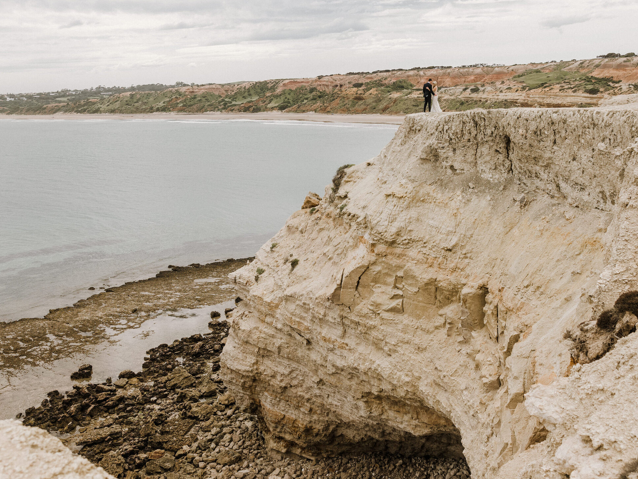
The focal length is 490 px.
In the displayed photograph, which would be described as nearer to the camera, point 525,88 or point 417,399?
point 417,399

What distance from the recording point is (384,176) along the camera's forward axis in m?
12.9

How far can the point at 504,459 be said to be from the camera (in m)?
7.63

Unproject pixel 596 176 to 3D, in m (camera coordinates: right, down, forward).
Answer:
(4.69, -1.07, 8.35)

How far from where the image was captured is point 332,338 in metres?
12.1

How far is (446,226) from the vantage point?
35.0 feet

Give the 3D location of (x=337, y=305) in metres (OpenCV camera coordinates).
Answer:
(0.45, 1.58, 11.84)

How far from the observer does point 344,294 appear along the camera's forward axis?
11.7 m

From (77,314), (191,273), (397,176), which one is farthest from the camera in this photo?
(191,273)

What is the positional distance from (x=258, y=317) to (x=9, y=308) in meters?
19.9

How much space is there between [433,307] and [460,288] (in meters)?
0.84

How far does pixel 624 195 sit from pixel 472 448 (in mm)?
5079

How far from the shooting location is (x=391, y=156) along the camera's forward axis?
43.4 ft

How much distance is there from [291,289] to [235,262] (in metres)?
21.2

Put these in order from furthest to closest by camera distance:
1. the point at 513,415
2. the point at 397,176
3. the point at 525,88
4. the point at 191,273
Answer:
the point at 525,88 > the point at 191,273 > the point at 397,176 > the point at 513,415

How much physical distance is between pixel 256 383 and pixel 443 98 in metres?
62.1

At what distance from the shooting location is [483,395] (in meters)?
9.13

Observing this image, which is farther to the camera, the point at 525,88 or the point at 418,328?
the point at 525,88

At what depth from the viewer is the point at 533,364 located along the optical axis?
735cm

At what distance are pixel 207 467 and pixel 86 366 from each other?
9047mm

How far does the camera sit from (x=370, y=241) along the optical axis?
11479 mm

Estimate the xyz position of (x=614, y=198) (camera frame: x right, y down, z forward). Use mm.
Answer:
(4771, -662, 7977)
